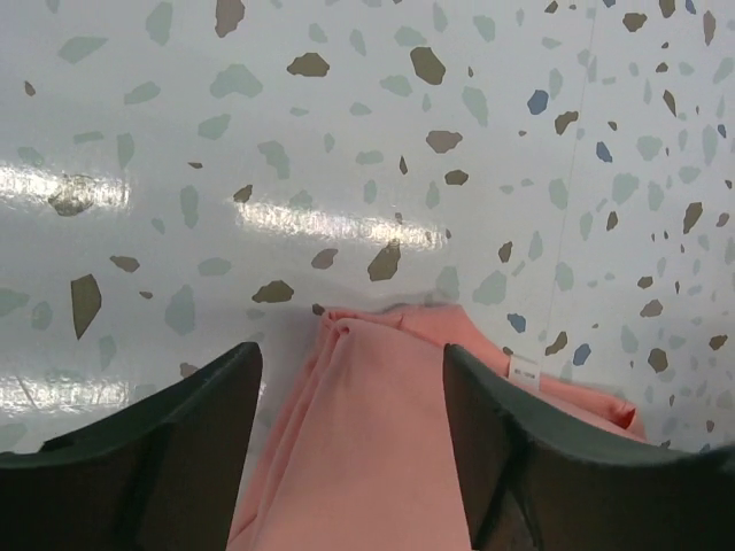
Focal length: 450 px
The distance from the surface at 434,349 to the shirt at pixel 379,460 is 58 millimeters.
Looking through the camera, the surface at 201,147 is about 195 millimeters away.
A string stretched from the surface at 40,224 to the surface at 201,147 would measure 70 millimeters.
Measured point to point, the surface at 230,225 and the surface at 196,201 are 17 millimeters apart.
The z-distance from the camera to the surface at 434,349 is 220 millimeters.
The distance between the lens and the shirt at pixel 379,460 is 204 millimeters.
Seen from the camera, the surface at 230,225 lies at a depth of 202 millimeters.
